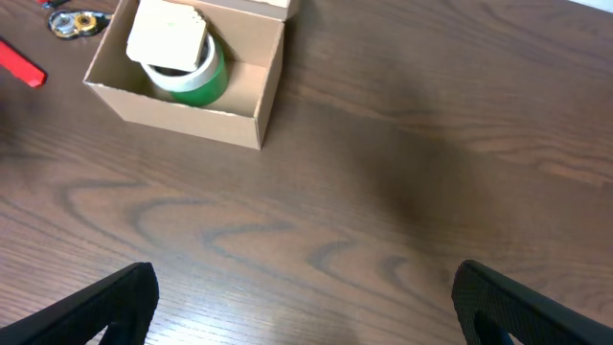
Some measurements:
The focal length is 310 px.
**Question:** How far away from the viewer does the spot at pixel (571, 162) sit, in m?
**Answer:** Around 0.466 m.

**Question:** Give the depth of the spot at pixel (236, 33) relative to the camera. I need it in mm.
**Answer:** Around 400 mm.

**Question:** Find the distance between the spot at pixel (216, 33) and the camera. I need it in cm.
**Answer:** Around 40.8 cm.

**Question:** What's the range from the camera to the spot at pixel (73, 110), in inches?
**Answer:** Around 16.4 in.

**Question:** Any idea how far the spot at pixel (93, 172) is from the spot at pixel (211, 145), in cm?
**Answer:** Around 15.2 cm.

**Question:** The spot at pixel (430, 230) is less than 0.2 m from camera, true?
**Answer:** No.

